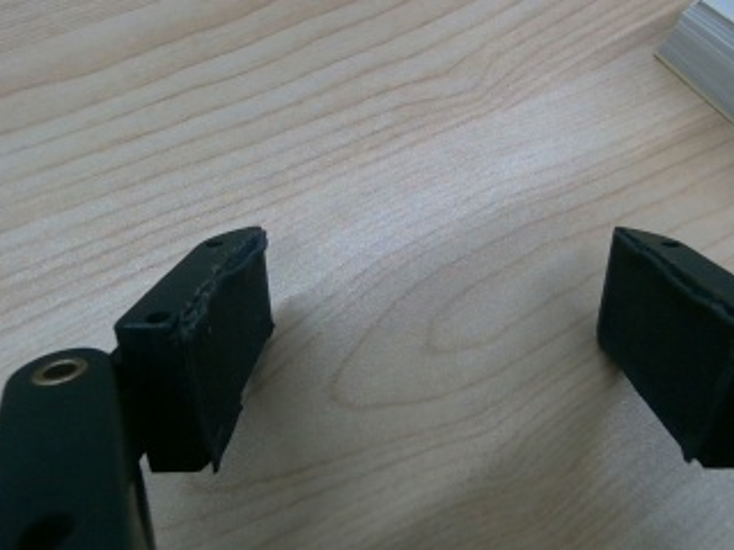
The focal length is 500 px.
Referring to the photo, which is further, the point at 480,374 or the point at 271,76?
the point at 271,76

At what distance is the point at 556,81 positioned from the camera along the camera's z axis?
0.433 feet

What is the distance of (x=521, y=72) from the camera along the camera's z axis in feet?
0.439

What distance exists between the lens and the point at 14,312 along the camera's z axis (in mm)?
110

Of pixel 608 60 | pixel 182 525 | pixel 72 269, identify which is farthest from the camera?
pixel 608 60

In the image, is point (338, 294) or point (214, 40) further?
point (214, 40)

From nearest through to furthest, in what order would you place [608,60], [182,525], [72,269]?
[182,525], [72,269], [608,60]

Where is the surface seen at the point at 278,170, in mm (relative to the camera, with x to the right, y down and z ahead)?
(-21, -25, 123)

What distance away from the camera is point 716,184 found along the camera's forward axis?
0.116 m

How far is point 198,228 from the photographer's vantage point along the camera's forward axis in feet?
0.383

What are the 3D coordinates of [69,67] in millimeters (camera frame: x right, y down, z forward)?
(-81, -57, 140)

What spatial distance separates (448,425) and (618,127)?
0.089 m

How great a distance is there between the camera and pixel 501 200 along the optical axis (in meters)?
0.116

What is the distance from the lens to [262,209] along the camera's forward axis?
118 mm

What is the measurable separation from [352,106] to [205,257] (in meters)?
0.067

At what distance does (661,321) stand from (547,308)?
0.099 ft

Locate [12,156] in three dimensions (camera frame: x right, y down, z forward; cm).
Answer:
(-8.7, -2.9, 12.7)

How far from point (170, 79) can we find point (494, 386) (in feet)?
0.379

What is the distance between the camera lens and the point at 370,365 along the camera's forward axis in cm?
10.2

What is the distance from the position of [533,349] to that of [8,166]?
0.430 ft

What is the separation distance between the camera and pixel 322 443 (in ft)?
0.315

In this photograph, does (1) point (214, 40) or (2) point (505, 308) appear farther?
(1) point (214, 40)

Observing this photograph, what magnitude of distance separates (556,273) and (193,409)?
7.8cm
